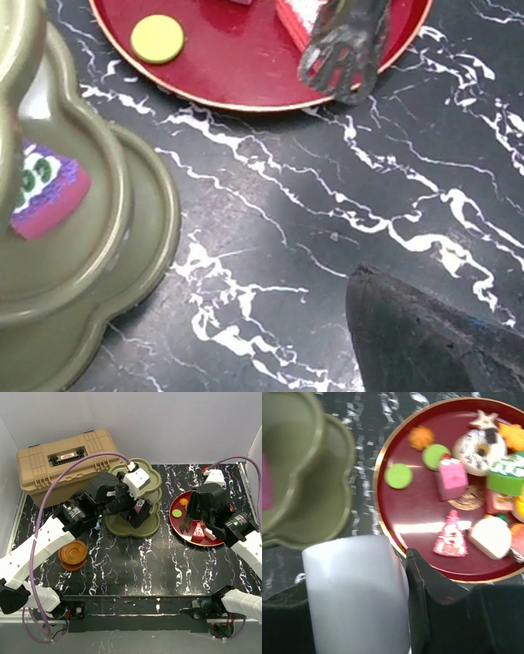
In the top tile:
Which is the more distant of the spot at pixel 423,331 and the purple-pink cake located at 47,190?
purple-pink cake located at 47,190

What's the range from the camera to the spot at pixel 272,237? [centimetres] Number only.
47.2

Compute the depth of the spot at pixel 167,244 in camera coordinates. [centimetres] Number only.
45.0

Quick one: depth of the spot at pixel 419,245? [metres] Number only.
0.481

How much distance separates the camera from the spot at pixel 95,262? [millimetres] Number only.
313

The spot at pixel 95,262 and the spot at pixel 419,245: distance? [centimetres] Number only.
26.9

